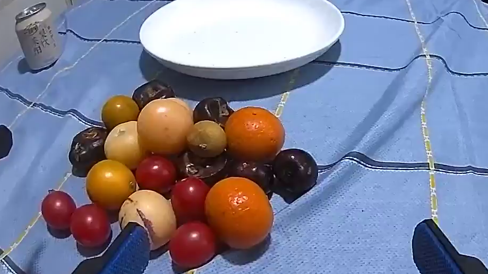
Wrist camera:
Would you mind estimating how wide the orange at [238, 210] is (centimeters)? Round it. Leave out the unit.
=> 4
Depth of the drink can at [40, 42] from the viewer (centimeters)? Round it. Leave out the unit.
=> 36
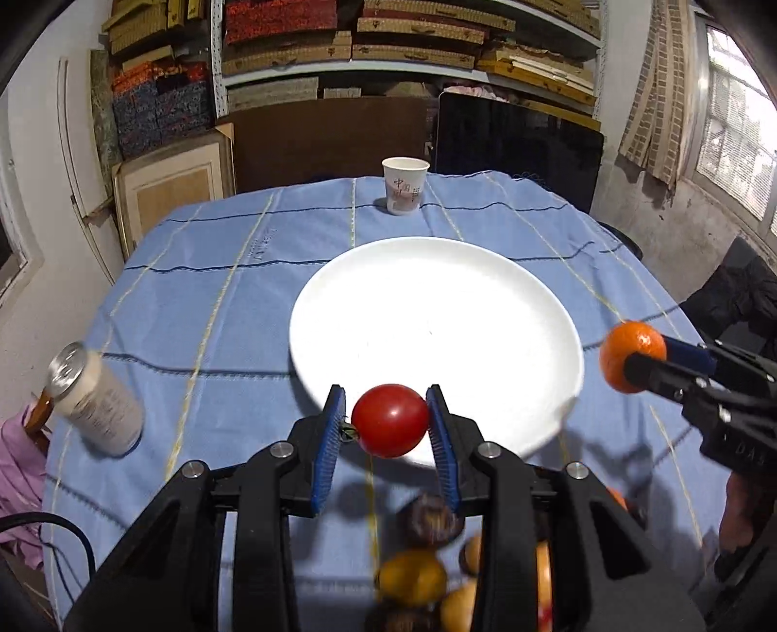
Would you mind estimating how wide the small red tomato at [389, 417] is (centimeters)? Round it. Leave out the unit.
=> 3
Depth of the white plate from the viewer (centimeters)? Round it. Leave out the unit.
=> 29
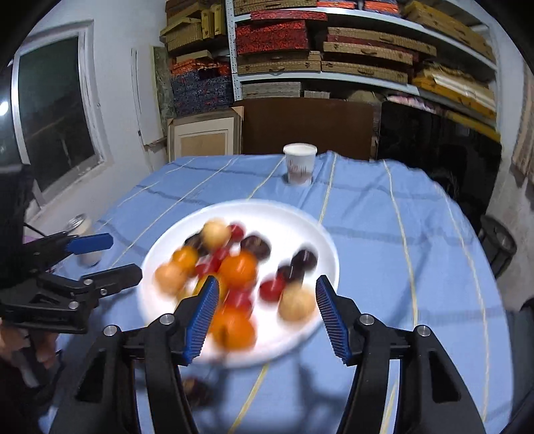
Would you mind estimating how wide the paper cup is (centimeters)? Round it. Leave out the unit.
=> 6
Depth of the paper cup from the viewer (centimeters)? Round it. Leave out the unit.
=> 40
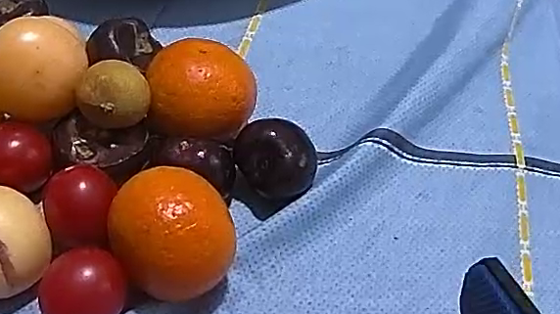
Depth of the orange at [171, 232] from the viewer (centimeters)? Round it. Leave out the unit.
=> 18
